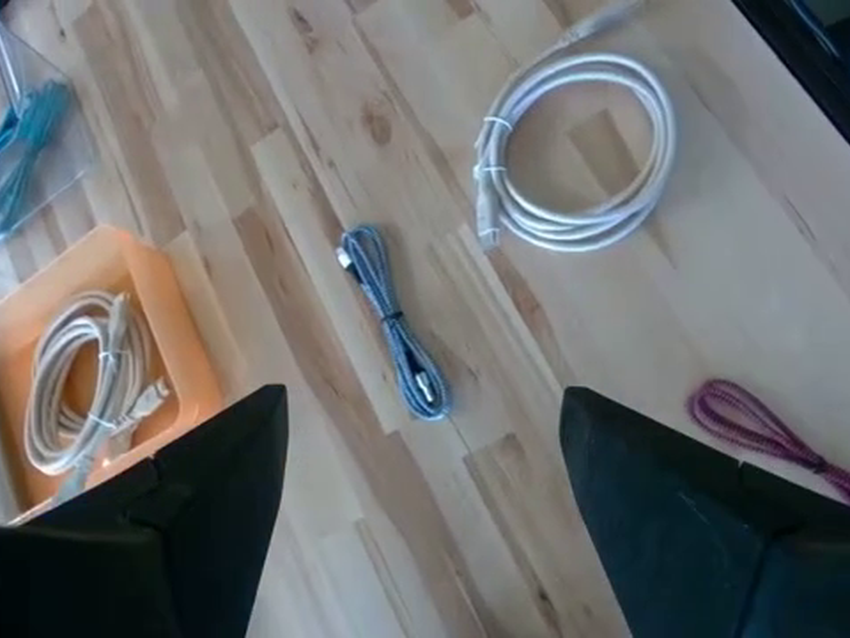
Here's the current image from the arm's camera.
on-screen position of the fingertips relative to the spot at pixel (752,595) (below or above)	above
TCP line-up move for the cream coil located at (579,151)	13.8 centimeters to the right, 3.1 centimeters up
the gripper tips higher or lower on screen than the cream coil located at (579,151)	lower
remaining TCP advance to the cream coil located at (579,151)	33.6 centimeters
